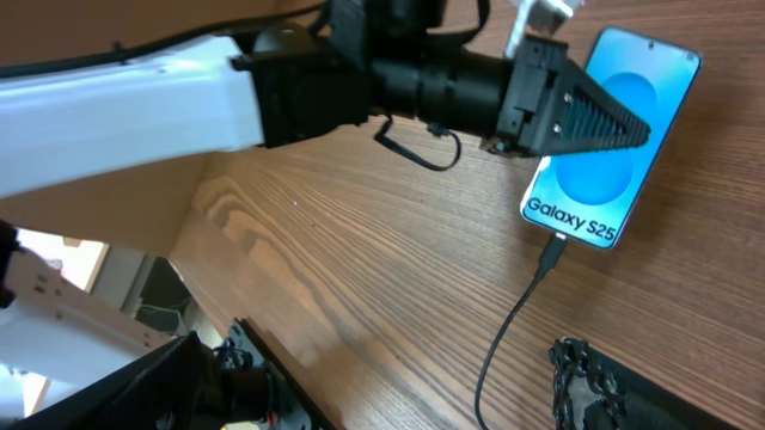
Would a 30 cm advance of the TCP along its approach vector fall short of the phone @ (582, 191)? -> No.
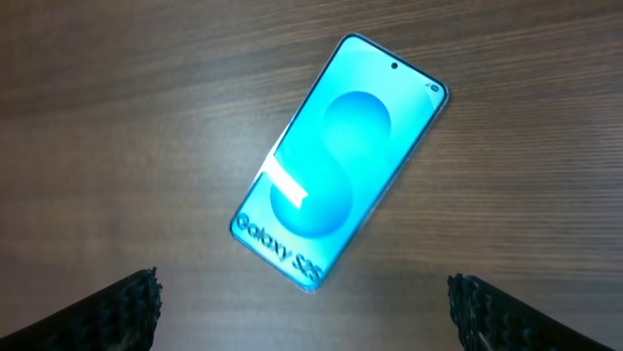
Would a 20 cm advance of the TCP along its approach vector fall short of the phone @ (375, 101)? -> No.
